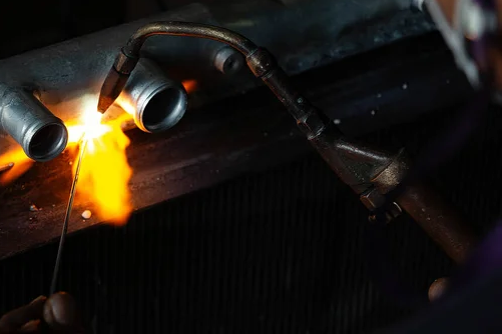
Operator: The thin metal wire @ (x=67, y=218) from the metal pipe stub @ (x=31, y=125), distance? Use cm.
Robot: 8.6
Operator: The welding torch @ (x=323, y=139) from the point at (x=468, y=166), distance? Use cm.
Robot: 33.9
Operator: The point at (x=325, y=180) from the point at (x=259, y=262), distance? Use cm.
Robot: 8.1
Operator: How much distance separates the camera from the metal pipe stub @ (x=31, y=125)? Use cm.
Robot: 81.9
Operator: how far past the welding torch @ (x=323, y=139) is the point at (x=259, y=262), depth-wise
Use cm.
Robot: 22.2
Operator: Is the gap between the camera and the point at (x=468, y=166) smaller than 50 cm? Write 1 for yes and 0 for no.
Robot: 0
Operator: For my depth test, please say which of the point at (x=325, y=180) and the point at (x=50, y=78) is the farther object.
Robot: point at (x=325, y=180)
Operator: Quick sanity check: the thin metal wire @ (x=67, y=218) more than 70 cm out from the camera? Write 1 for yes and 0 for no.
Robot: 1
